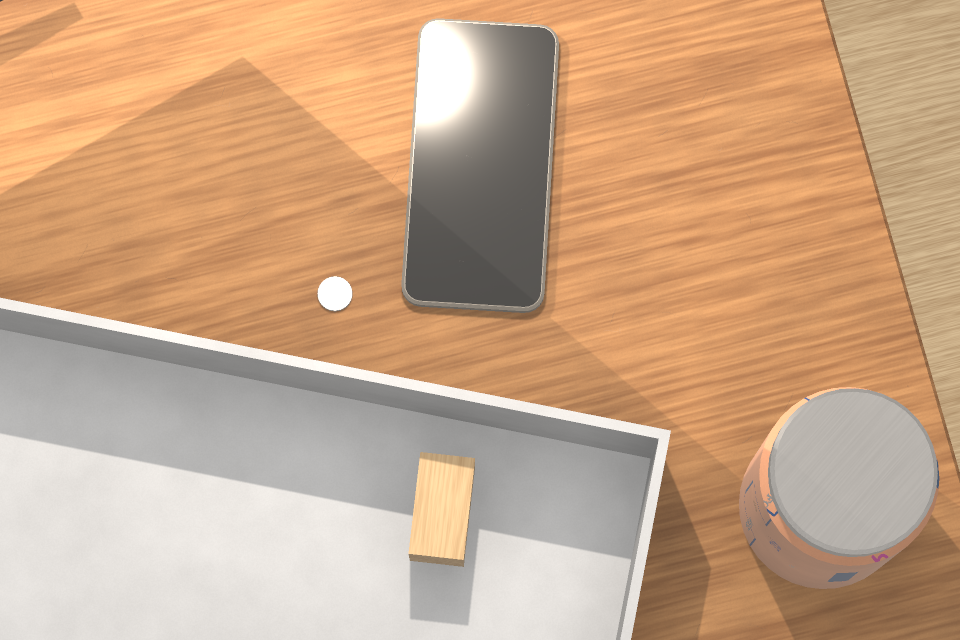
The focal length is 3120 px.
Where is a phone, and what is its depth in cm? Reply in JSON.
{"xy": [480, 166], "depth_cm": 163.2}
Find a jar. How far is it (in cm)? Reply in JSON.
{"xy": [838, 488], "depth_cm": 146.7}
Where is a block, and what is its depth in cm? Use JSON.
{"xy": [442, 509], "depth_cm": 157.0}
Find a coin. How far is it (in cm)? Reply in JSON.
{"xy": [334, 293], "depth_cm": 162.6}
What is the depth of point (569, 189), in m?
1.638
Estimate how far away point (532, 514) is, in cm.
160.4
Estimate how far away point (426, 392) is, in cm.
154.3
